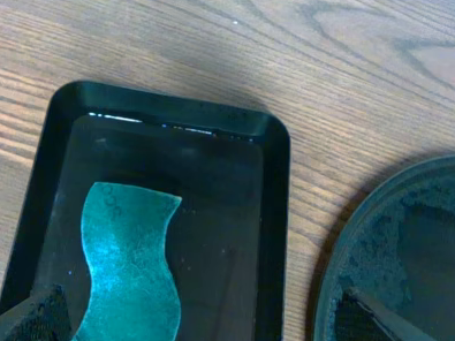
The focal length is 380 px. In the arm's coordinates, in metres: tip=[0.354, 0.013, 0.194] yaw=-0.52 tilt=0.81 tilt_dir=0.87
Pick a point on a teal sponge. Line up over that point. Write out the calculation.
Teal sponge: at (129, 324)
Going straight down, the gripper lands at: (155, 304)
Gap right in the image ≈ -0.016 m
Gap up in the image ≈ -0.013 m
Image right, in the arm's axes = (cos(yaw), sin(yaw)) = (cos(-0.52), sin(-0.52)) = (0.868, -0.497)
Image up, in the arm's axes = (-sin(yaw), cos(yaw)) = (0.497, 0.868)
Move = gap right · image right + gap up · image up = -0.016 · (0.868, -0.497) + (-0.013) · (0.497, 0.868) = (-0.020, -0.003) m
Goal = tip + move = (0.354, 0.013) + (-0.020, -0.003) = (0.334, 0.010) m
Distance to move = √((-0.020)² + (-0.003)²) = 0.02022 m
Lined up already (within 0.02 m)? 0.02022 ≥ 0.02, so no
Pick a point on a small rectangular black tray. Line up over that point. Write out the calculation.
Small rectangular black tray: at (196, 150)
Going straight down, the gripper lands at: (155, 304)
Gap right in the image ≈ 0.031 m
Gap up in the image ≈ 0.127 m
Image right, in the arm's axes = (cos(yaw), sin(yaw)) = (cos(-0.52), sin(-0.52)) = (0.868, -0.497)
Image up, in the arm's axes = (-sin(yaw), cos(yaw)) = (0.497, 0.868)
Move = gap right · image right + gap up · image up = 0.031 · (0.868, -0.497) + 0.127 · (0.497, 0.868) = (0.090, 0.095) m
Goal = tip + move = (0.354, 0.013) + (0.090, 0.095) = (0.444, 0.108) m
Distance to move = √(0.090² + 0.095²) = 0.131 m
Lined up already (within 0.02 m)? 0.131 ≥ 0.02, so no
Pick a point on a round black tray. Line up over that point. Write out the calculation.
Round black tray: at (442, 232)
Going straight down, the gripper lands at: (155, 304)
Gap right in the image ≈ 0.259 m
Gap up in the image ≈ 0.064 m
Image right, in the arm's axes = (cos(yaw), sin(yaw)) = (cos(-0.52), sin(-0.52)) = (0.868, -0.497)
Image up, in the arm's axes = (-sin(yaw), cos(yaw)) = (0.497, 0.868)
Move = gap right · image right + gap up · image up = 0.259 · (0.868, -0.497) + 0.064 · (0.497, 0.868) = (0.257, -0.073) m
Goal = tip + move = (0.354, 0.013) + (0.257, -0.073) = (0.611, -0.060) m
Distance to move = √(0.257² + (-0.073)²) = 0.267 m
Lined up already (within 0.02 m)? 0.267 ≥ 0.02, so no
